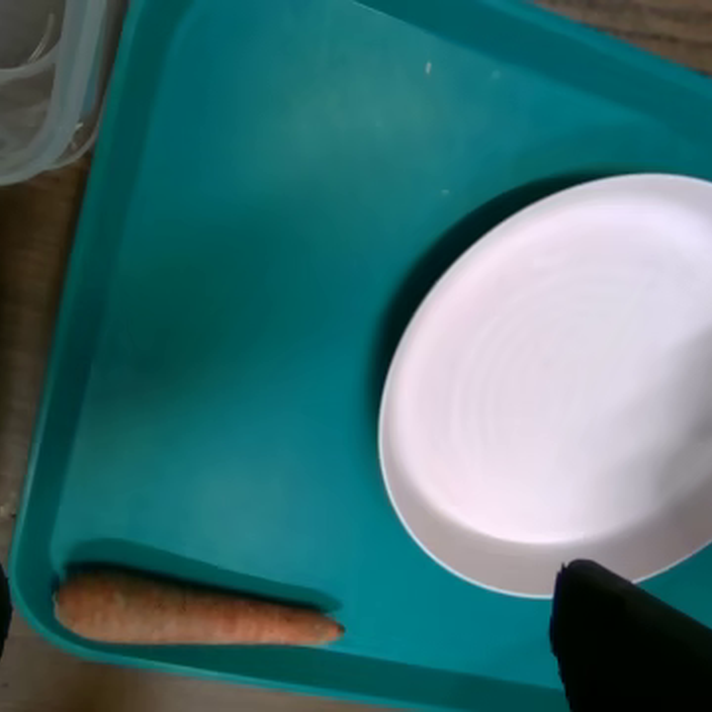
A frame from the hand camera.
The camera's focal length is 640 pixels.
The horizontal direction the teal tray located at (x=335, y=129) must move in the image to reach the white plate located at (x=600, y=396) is right.
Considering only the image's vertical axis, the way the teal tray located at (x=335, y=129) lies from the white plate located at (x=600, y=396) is up.
